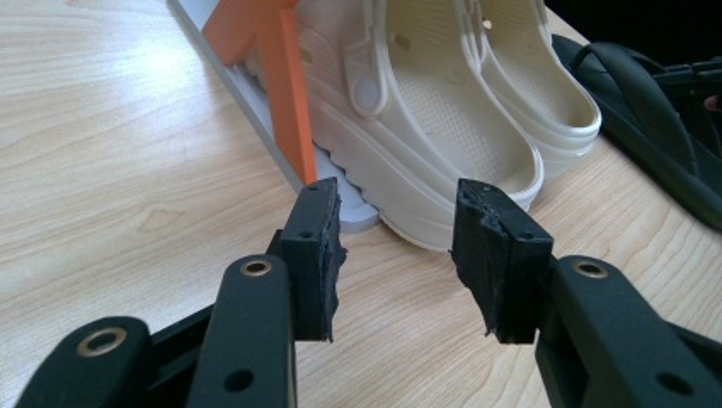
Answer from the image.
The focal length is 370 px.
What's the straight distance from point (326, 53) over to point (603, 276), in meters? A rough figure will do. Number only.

0.18

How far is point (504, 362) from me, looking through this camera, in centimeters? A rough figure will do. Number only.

20

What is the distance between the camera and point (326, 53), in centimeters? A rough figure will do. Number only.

20

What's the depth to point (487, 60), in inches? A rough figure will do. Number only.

9

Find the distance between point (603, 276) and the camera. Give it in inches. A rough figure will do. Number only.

3

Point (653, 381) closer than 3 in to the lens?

Yes.

